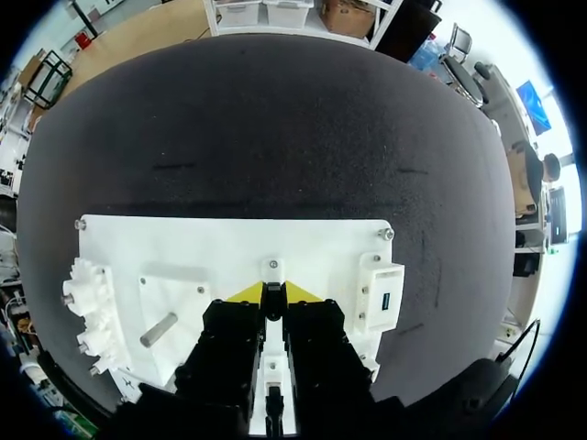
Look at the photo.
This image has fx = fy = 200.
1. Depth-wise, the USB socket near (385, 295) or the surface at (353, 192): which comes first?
The USB socket near (385, 295)
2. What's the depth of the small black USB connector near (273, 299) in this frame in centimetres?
9.6 cm
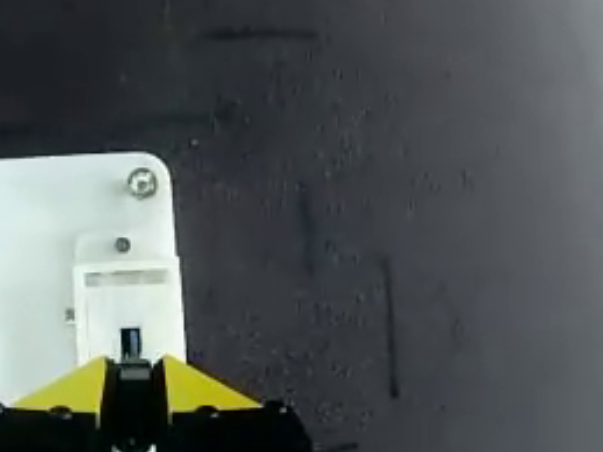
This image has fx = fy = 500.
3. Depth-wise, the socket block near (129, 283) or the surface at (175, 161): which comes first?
The socket block near (129, 283)
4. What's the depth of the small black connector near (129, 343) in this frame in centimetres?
12.2 cm
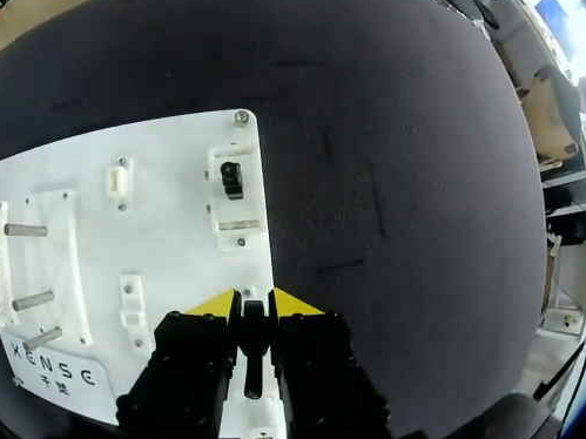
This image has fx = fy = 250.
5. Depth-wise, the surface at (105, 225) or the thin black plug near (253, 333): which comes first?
The thin black plug near (253, 333)
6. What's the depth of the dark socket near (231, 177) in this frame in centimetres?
10.0 cm
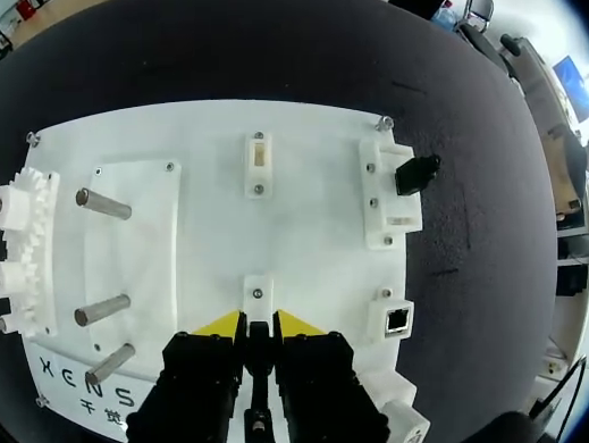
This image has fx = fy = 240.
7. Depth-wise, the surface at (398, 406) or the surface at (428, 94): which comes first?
The surface at (398, 406)
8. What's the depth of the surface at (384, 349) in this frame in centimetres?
13.4 cm
